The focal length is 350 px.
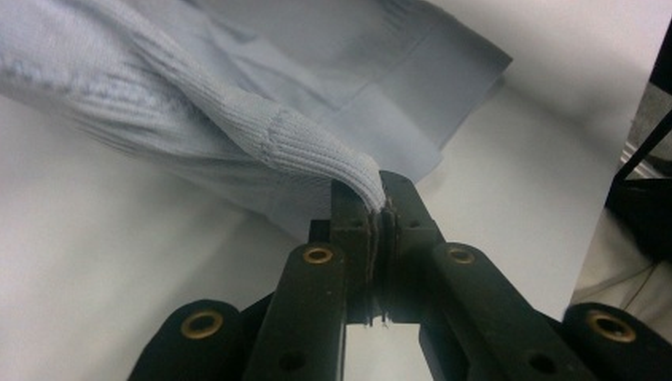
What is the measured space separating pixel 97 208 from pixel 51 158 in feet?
0.118

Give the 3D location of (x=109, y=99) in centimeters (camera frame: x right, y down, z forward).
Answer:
(-9.5, -3.8, 14.4)

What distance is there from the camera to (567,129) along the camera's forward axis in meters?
0.250

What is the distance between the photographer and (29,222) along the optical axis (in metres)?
0.158

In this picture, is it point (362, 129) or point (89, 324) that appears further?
point (362, 129)

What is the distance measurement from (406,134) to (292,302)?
0.161 m

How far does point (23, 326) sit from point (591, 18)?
0.448 meters

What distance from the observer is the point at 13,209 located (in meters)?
0.158

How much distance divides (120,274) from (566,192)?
0.264 metres

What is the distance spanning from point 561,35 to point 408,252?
1.002 ft

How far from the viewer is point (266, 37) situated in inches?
8.47

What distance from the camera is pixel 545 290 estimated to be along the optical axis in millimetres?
198

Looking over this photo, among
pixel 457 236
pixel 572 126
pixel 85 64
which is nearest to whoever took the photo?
pixel 85 64

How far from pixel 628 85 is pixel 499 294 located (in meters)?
0.325

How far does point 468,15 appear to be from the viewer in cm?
27.4

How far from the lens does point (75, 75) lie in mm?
140

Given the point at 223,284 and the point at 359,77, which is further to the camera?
the point at 359,77

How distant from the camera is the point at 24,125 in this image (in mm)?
174

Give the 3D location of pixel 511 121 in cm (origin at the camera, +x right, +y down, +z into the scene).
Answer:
(12.3, -4.8, 24.1)

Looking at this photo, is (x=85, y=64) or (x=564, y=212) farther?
(x=564, y=212)

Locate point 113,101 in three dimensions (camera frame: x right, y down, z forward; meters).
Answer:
(-0.094, -0.038, 0.145)

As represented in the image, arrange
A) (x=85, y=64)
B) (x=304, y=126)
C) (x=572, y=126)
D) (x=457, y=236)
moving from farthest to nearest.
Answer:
(x=572, y=126) → (x=457, y=236) → (x=85, y=64) → (x=304, y=126)

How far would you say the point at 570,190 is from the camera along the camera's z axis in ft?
0.753
